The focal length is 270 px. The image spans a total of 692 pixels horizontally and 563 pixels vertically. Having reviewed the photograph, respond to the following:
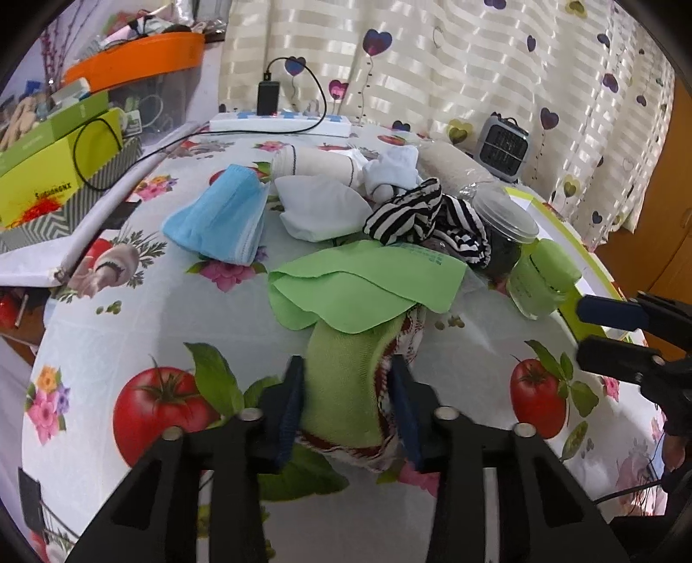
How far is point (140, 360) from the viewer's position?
120mm

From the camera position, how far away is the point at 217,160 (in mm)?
291

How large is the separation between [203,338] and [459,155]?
0.32 metres

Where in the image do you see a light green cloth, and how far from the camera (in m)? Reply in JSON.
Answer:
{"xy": [368, 285], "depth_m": 0.142}

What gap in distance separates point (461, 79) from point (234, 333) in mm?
685

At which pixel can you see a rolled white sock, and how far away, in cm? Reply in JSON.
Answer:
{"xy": [312, 164], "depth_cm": 21.9}

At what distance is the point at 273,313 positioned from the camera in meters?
0.16

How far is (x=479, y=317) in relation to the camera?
0.19m

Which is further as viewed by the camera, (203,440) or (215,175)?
(215,175)

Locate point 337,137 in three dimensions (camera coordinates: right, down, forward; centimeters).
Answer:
(-1.3, -27.7, 41.5)

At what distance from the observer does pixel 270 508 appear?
90 mm

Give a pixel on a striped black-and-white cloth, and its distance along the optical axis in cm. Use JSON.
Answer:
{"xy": [426, 211], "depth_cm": 16.3}

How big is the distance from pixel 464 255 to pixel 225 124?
0.44m

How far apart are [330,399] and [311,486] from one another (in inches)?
1.91

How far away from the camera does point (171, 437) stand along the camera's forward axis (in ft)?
0.20

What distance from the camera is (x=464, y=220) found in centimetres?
19.3

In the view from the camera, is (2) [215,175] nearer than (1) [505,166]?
Yes

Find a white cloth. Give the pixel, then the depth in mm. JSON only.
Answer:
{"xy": [322, 207], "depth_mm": 190}

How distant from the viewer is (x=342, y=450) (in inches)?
3.80

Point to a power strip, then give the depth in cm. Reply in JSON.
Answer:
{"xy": [281, 123], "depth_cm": 38.5}

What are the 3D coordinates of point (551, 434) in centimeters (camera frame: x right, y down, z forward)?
(15.0, 10.1, 12.9)

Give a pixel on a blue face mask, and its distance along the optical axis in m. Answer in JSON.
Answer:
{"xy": [221, 216], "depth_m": 0.168}

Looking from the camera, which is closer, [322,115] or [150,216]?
[150,216]
